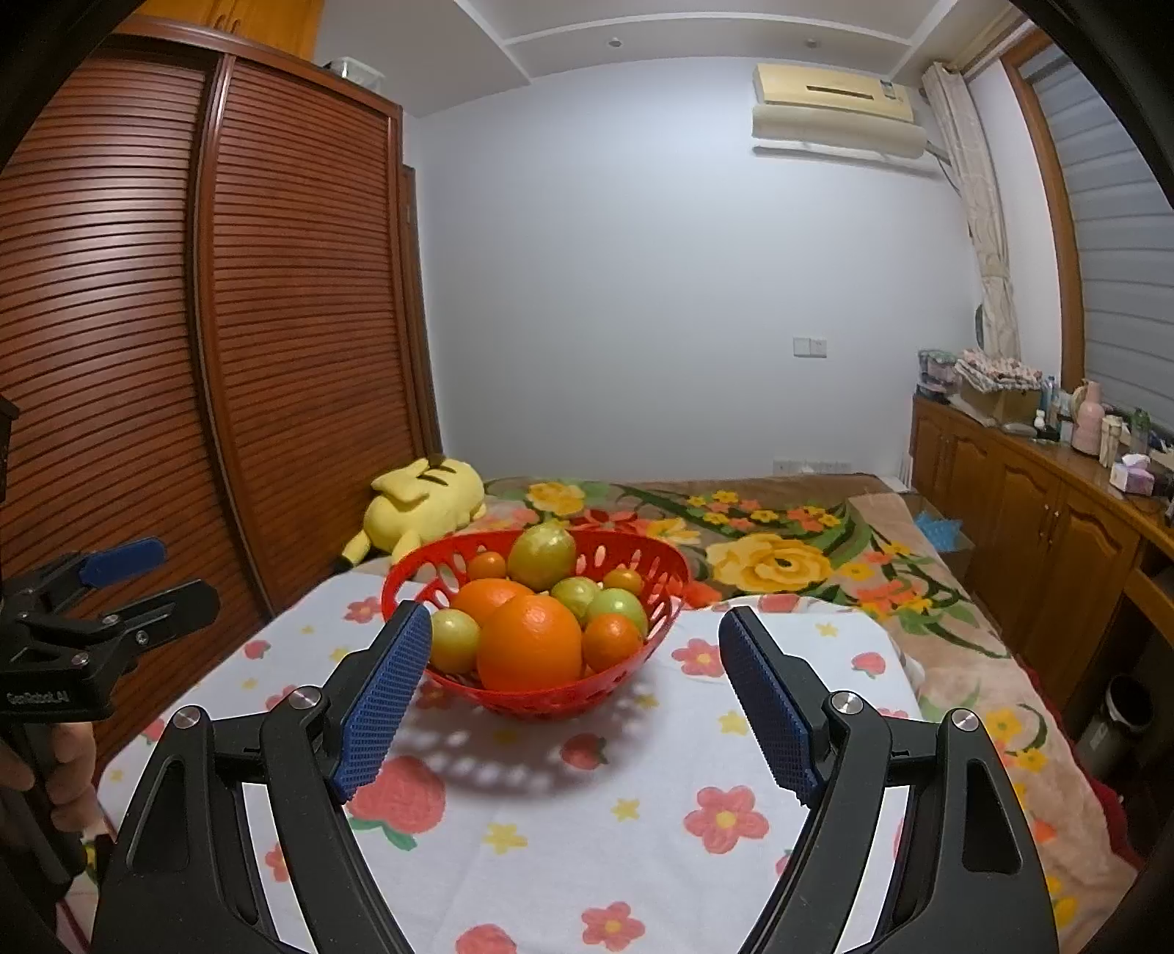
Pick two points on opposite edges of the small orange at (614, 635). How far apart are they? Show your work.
Actual span ≈ 4.1 cm
Edge pixels: (582, 652), (635, 626)
Apparent span = √((635 − 582)² + (652 − 626)²) = 59 px
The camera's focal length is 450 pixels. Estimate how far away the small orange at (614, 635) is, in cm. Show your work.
Distance from the camera = focal length × actual span ÷ apparent span = 450 × 4.1 ÷ 59 = 31.3 cm
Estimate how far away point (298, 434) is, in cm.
90.6
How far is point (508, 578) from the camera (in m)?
0.42
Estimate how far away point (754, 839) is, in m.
0.20
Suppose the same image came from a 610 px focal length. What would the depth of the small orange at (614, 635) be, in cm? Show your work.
Distance from the camera = focal length × actual span ÷ apparent span = 610 × 4.1 ÷ 59 = 42.4 cm
